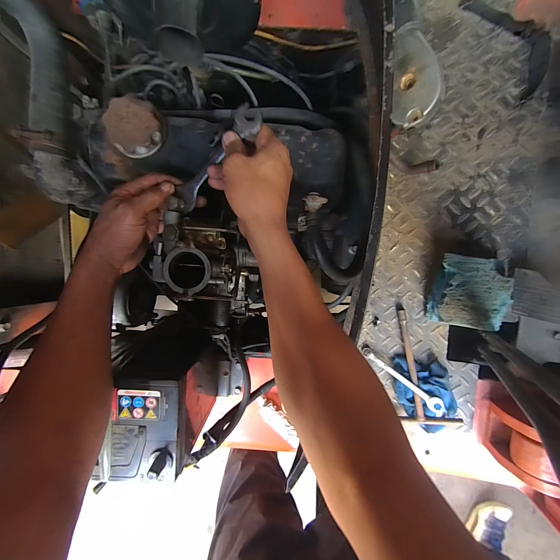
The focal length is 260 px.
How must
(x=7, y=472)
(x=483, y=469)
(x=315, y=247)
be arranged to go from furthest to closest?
(x=483, y=469), (x=315, y=247), (x=7, y=472)

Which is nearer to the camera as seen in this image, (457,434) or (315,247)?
(315,247)

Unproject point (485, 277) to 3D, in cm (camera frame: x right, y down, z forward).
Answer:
(32.6, -0.4, 41.9)

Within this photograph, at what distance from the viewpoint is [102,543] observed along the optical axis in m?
1.16

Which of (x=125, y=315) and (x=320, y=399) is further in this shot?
(x=125, y=315)

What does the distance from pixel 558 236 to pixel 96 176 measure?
761 mm

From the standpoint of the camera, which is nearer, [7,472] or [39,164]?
[7,472]

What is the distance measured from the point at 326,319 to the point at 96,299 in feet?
0.82

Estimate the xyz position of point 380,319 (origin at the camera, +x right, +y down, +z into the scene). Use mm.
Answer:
(193, 76, 506)

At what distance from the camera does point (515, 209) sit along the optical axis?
458 mm

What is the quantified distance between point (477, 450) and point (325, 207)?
19.87 inches

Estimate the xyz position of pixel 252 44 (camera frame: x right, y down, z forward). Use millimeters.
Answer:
(-57, -479, 537)

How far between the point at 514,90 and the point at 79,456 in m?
0.79

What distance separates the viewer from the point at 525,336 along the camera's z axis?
46.2 cm

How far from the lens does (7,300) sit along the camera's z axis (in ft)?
1.72

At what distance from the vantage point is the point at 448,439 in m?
0.49

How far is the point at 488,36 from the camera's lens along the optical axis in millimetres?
453

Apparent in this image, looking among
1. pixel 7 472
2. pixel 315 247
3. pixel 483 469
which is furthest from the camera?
pixel 483 469

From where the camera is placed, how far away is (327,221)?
0.44 metres

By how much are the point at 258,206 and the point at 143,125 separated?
0.22 m

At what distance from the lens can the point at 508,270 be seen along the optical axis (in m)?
0.46

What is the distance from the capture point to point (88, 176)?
1.306 feet

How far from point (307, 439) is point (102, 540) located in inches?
62.79
